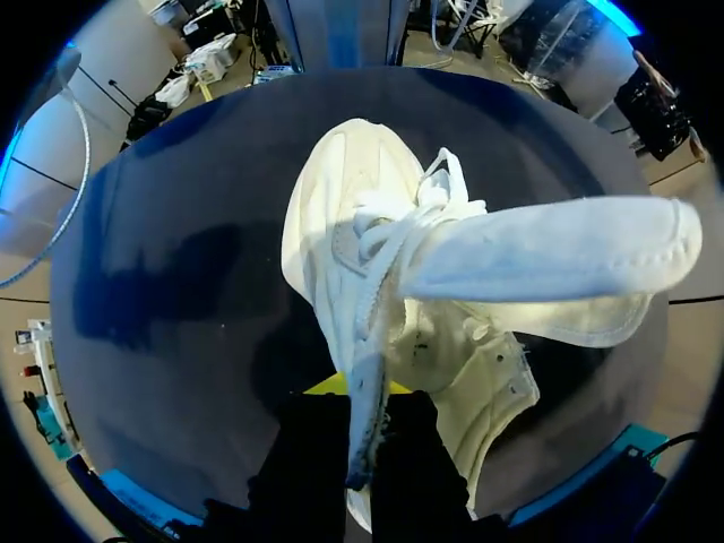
estimated 3D distance, the spot at pixel (520, 109) to the spot at pixel (198, 128) = 0.446 metres
the spot at pixel (546, 200) depth estimate = 0.203 metres
the spot at pixel (267, 302) camera distance = 0.195 metres
distance between the spot at pixel (546, 200) and the spot at pixel (267, 302) = 0.315 metres
measured distance the spot at pixel (177, 287) to the spot at pixel (214, 182) = 0.119 metres
